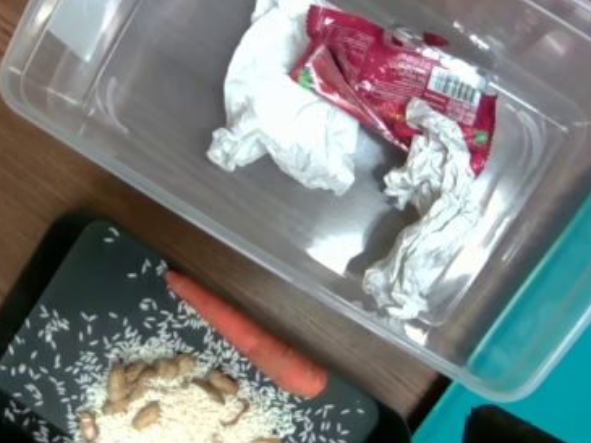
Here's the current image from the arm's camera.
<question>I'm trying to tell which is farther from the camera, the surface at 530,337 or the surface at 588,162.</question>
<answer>the surface at 588,162</answer>
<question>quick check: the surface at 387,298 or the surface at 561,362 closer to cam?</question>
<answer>the surface at 387,298</answer>
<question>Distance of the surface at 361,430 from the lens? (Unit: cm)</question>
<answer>roughly 37.6 cm</answer>
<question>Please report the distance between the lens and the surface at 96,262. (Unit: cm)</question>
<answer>roughly 35.4 cm</answer>
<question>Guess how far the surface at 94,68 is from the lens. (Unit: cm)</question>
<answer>roughly 33.4 cm</answer>
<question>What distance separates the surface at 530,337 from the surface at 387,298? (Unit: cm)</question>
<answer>roughly 7.9 cm</answer>
